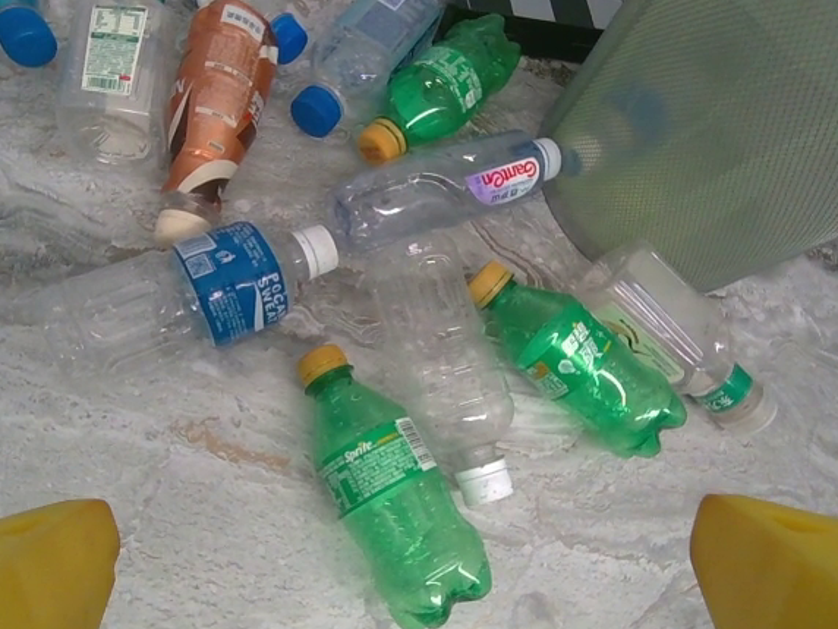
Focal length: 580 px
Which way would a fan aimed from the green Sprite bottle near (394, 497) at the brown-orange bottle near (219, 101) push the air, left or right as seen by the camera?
left

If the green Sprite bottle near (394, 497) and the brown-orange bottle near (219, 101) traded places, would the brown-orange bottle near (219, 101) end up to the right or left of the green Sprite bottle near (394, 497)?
right

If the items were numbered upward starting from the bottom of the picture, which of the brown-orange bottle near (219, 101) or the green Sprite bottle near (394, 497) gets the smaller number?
the green Sprite bottle

